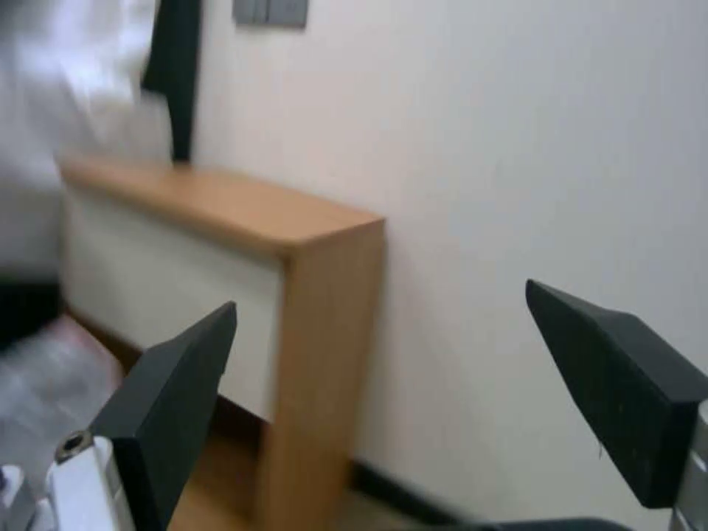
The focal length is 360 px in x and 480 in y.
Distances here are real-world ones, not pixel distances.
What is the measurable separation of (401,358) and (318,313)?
296mm

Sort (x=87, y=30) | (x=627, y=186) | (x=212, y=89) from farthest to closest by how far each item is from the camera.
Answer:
(x=212, y=89)
(x=87, y=30)
(x=627, y=186)

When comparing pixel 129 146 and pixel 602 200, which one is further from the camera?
pixel 129 146

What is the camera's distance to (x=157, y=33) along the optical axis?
2.403 ft

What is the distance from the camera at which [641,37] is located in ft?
1.657

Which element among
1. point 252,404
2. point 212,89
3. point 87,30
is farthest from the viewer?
point 212,89

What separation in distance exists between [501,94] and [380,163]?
0.222 metres

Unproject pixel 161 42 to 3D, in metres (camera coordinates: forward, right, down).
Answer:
(0.737, -0.398, -0.347)

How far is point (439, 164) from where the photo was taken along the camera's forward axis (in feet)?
2.079

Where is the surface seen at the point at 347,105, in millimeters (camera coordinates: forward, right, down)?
(683, -11, -230)

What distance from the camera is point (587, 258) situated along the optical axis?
0.565 m

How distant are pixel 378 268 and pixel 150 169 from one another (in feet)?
1.335

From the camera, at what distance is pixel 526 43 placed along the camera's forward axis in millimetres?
561

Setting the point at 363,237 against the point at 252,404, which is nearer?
the point at 252,404

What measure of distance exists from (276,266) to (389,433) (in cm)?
47.1

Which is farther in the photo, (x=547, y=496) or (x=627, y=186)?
(x=547, y=496)

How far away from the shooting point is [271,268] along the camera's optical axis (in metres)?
0.384

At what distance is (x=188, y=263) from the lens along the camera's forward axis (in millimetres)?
427

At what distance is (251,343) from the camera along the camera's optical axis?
41.0 centimetres

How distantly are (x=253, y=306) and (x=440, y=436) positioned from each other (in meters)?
0.464

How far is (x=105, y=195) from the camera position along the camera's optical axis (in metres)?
0.467

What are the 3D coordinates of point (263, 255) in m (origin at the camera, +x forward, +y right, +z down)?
(0.384, -0.096, -0.009)

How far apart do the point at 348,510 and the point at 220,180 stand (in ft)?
1.825
